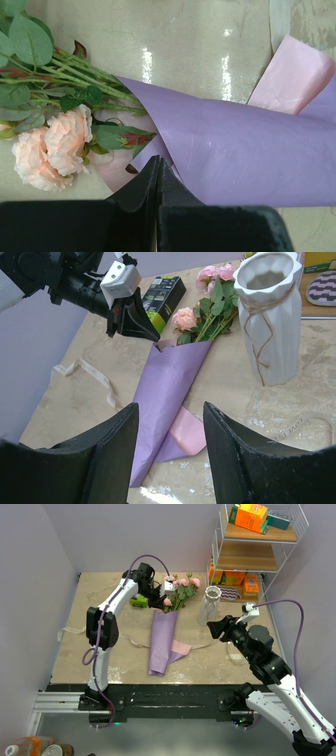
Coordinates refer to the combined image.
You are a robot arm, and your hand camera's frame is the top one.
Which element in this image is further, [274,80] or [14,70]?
[274,80]

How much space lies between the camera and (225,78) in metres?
0.261

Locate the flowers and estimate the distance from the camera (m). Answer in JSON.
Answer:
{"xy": [63, 139], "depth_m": 0.184}

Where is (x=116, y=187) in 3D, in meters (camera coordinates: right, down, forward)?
(-0.069, 0.074, 0.255)

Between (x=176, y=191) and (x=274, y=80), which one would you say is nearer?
(x=176, y=191)

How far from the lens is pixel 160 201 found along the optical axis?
7.5 cm

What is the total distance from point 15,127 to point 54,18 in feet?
0.450

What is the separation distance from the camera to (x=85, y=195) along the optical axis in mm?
253

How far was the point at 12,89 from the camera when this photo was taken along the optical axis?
190 millimetres

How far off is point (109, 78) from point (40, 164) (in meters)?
0.110

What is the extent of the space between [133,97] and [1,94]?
122 millimetres

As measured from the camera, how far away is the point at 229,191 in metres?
0.204

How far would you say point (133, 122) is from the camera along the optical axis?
25.3 centimetres

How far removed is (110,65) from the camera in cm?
24.9

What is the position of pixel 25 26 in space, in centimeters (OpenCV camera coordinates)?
(-12.5, -8.7, 17.3)

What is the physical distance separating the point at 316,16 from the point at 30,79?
0.347m

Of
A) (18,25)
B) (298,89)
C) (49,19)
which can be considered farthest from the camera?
(298,89)

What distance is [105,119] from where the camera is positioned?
9.90 inches
